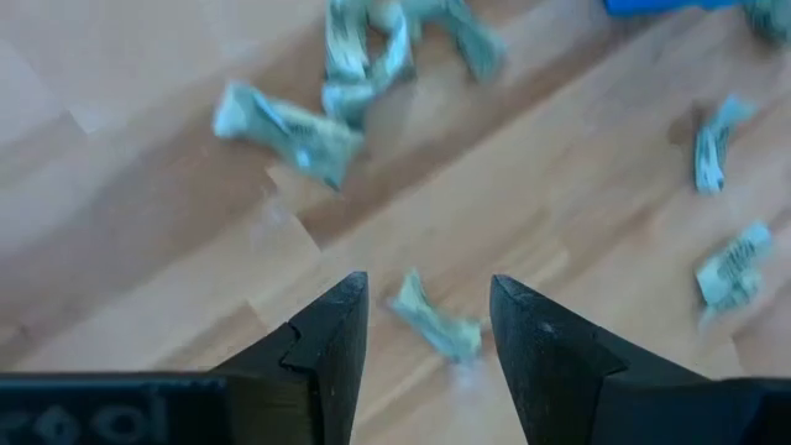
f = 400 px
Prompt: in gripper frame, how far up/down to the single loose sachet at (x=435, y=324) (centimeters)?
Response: down: 6.1

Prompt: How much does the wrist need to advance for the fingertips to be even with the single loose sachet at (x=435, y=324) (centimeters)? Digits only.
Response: 7.8

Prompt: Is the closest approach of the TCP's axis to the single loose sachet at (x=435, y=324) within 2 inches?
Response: no

